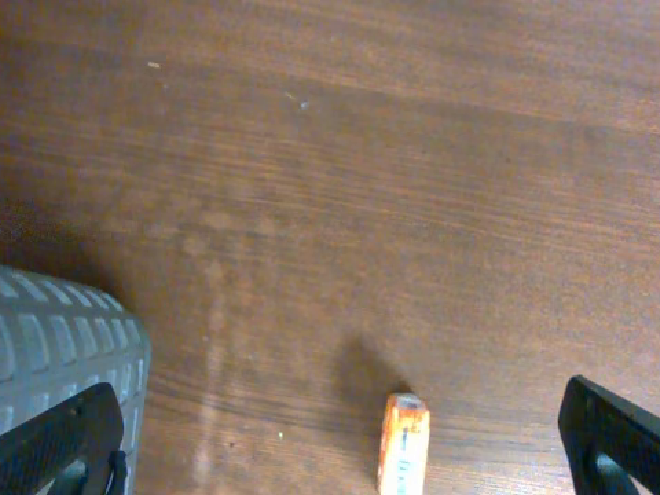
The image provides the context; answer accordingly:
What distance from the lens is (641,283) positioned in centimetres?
33.7

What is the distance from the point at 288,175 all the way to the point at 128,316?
0.154m

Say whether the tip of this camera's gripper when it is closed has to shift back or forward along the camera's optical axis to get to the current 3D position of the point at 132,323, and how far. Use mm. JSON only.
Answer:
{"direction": "forward", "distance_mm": 202}

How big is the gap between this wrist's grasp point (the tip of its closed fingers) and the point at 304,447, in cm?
26.2

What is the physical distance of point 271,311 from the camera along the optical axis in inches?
13.46

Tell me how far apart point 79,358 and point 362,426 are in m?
0.203

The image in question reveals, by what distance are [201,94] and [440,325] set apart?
264 millimetres

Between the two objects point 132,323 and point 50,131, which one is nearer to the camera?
point 132,323

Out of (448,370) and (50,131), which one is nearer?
(448,370)

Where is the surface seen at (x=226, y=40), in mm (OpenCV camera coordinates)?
(-85, -170, 369)

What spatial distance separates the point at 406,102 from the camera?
35.8 cm

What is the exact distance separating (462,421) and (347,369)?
94 millimetres

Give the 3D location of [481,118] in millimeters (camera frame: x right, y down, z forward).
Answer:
(122, -103, 355)

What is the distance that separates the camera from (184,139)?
0.359 meters

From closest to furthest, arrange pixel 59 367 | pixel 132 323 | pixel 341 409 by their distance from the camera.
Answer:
1. pixel 59 367
2. pixel 132 323
3. pixel 341 409

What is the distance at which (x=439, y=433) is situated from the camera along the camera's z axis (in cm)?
32.8

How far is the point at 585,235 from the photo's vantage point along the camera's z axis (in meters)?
0.342

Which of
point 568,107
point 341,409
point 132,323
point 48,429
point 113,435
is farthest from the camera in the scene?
point 568,107

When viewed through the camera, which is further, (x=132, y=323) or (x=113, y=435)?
(x=132, y=323)

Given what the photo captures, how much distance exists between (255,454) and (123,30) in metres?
0.354

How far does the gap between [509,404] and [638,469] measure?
28.5 cm

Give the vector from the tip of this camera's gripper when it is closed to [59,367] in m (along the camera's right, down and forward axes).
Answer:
(-0.116, 0.017, 0.095)

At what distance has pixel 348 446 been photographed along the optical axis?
12.95 inches

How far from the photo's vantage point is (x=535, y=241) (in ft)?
1.125

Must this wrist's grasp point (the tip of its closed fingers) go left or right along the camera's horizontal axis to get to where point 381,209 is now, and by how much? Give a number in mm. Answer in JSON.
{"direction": "right", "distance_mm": 39}

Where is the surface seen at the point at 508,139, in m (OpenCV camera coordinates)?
(0.143, -0.086, 0.353)

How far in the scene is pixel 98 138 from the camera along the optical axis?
1.186 ft
